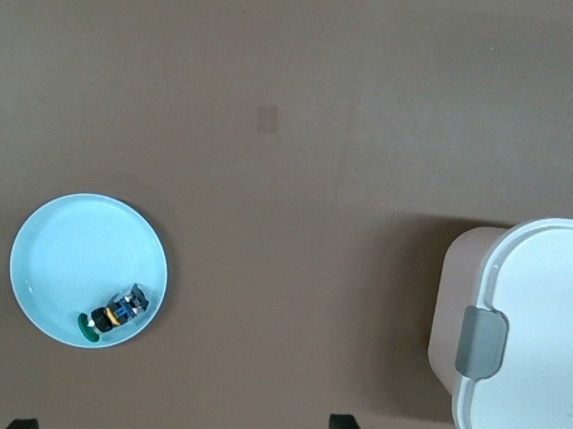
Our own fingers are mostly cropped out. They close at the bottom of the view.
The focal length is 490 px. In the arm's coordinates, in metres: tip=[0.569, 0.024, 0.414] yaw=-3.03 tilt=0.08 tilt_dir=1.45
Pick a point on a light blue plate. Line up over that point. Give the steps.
Light blue plate: at (83, 247)
Going straight down, the gripper lands at: (216, 235)
Offset right in the picture ~ -0.158 m
Offset up in the picture ~ -0.011 m
Picture right, in the arm's axes = (cos(yaw), sin(yaw)) = (cos(-3.03), sin(-3.03)) = (-0.994, -0.111)
Picture up, in the arm's axes = (-sin(yaw), cos(yaw)) = (0.111, -0.994)
Move = offset right * picture right + offset up * picture up = -0.158 * (-0.994, -0.111) + (-0.011) * (0.111, -0.994) = (0.156, 0.028) m
Goal = tip + move = (0.569, 0.024) + (0.156, 0.028) = (0.725, 0.052) m
Length of the move = sqrt(0.156**2 + 0.028**2) = 0.158 m
Lined up before the move (within 0.02 m)? 0.158 >= 0.02, so no
